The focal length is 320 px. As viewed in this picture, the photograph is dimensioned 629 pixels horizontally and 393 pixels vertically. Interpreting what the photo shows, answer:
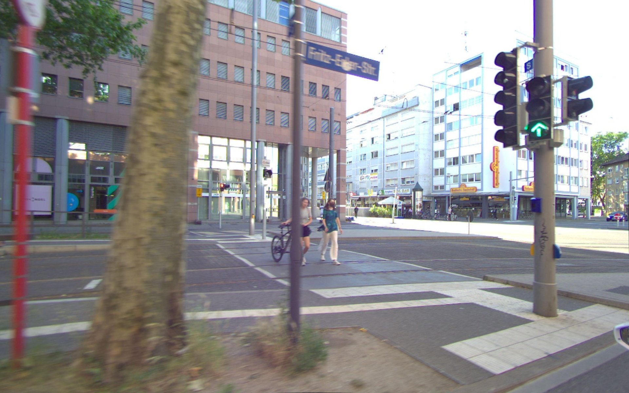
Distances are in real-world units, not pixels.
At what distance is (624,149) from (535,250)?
4108 inches

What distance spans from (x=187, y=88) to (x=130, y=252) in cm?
809

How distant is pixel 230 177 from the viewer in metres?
27.1

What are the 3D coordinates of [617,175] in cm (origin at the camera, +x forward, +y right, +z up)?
(7715, 7175, 541)

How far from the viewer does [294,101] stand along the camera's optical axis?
294 centimetres

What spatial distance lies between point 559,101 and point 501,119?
71cm

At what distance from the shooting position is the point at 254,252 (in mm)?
9730

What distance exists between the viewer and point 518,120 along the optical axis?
189 inches

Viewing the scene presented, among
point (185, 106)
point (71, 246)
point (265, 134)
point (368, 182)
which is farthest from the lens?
point (368, 182)

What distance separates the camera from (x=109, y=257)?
28.4ft

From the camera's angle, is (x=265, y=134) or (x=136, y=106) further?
(x=265, y=134)

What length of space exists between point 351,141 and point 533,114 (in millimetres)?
68589

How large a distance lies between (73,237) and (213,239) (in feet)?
15.5

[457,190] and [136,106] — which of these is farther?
[457,190]

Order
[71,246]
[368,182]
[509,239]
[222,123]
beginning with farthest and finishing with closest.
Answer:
[368,182] → [222,123] → [509,239] → [71,246]

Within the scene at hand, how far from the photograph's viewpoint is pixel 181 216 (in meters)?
2.81

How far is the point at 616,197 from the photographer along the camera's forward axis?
253 feet

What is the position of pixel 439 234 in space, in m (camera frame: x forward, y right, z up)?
(15.96, 6.05, -1.69)

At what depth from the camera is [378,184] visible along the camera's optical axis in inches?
2495

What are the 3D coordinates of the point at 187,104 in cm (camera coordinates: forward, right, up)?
(289, -115, 81)

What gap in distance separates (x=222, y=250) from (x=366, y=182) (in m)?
58.5

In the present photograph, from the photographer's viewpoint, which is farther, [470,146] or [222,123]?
[470,146]

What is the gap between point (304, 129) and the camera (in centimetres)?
2994
